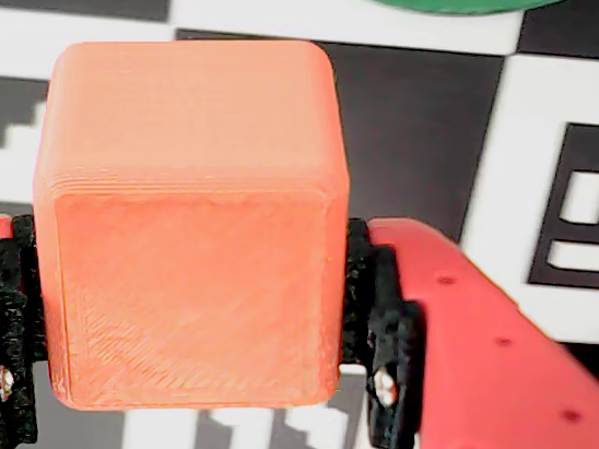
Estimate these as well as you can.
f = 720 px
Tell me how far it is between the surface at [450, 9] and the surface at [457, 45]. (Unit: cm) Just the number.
0.7
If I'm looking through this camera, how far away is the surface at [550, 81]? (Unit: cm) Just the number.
12.7
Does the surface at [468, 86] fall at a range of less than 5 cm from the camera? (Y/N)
N
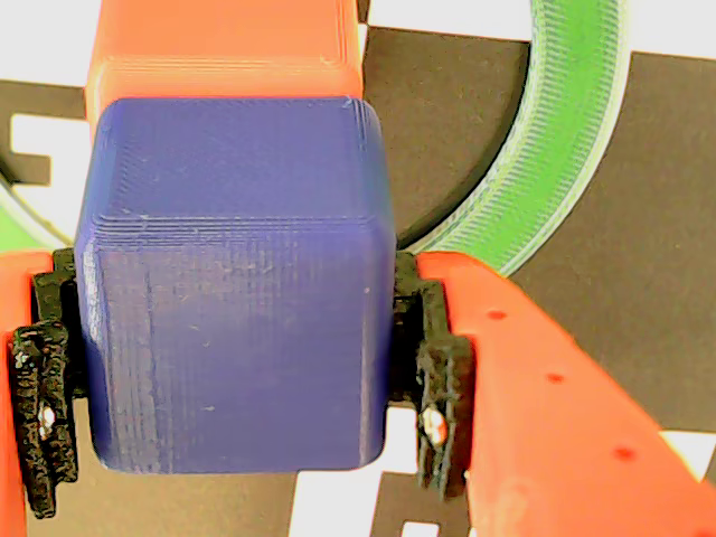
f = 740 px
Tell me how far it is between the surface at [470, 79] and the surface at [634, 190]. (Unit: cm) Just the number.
3.0
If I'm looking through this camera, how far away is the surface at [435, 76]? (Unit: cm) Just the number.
10.2
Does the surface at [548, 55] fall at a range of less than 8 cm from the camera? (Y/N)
N
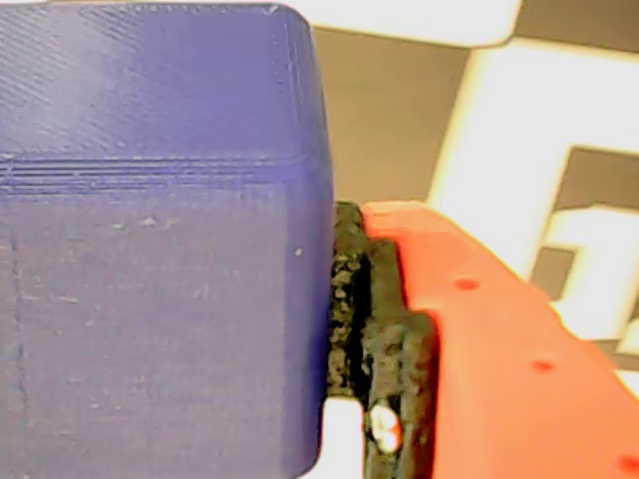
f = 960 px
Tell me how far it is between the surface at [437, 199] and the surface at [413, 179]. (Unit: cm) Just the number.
0.5
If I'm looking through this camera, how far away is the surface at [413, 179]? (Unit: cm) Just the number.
13.5
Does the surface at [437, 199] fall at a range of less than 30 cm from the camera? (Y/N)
Y
